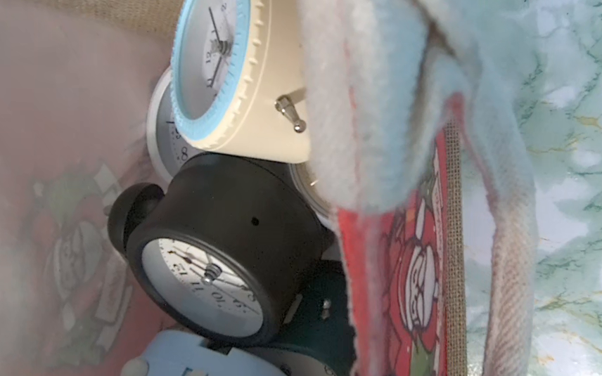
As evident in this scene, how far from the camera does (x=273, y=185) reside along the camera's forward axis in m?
0.232

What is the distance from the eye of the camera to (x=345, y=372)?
240mm

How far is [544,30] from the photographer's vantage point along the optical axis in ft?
0.871

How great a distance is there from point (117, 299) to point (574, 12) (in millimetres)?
305

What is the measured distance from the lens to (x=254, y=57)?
150 millimetres

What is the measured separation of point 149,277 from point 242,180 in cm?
6.7

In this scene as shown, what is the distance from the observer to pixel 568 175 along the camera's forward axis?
0.268 m

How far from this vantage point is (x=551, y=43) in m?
0.265

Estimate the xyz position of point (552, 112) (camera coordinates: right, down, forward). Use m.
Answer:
(0.151, -0.042, 0.268)

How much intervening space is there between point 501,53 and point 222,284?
204mm

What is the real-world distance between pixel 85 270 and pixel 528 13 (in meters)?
0.285

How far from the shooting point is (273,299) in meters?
0.223

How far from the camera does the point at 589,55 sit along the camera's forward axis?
0.258 metres

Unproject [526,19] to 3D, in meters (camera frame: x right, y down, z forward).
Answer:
(0.138, -0.096, 0.269)

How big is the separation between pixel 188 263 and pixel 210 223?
23 millimetres

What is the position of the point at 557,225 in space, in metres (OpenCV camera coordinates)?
(0.154, 0.021, 0.273)

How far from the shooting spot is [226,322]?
0.243 metres
